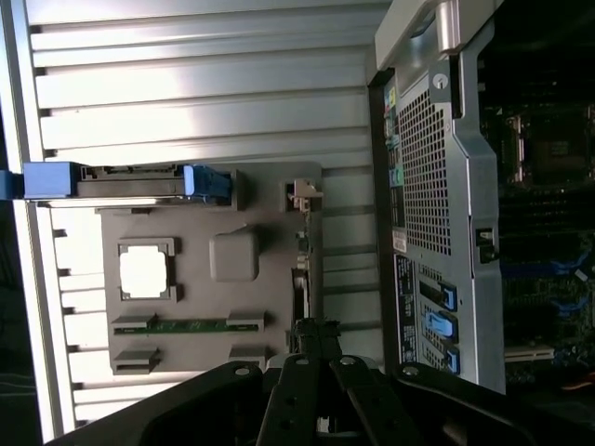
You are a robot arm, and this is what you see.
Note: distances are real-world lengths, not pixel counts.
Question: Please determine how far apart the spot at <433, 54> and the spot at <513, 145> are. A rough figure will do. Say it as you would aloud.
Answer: seven inches

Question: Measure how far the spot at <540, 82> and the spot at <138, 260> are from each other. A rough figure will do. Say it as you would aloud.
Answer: sixteen inches

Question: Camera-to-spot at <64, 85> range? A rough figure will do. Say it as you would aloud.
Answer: fourteen inches

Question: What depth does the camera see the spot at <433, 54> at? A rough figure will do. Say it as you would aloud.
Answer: nine inches

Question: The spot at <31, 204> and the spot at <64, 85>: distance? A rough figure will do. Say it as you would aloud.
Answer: five inches

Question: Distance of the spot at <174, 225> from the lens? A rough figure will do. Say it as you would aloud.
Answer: fourteen inches

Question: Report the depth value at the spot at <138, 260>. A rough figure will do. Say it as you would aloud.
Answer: fourteen inches

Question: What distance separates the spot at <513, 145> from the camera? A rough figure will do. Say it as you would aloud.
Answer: fourteen inches

